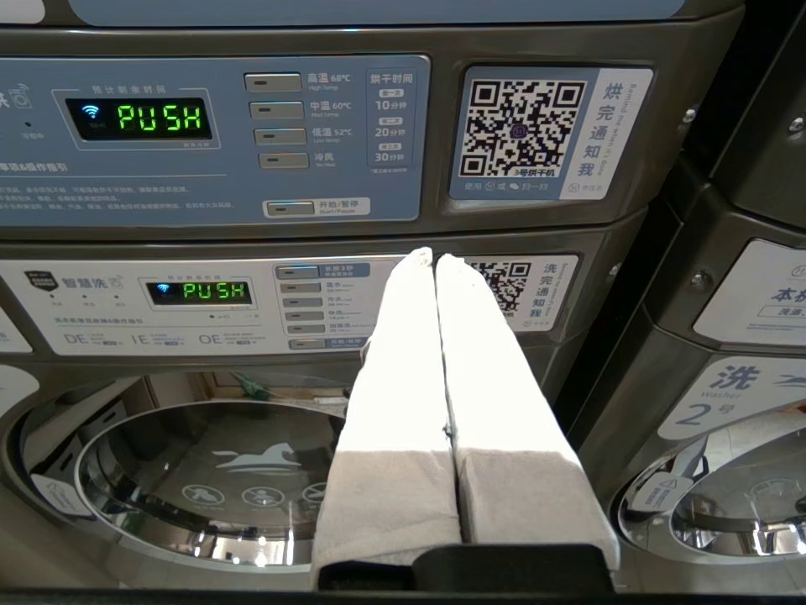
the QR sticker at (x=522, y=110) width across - 6.2 cm
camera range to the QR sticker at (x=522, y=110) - 29.9 cm
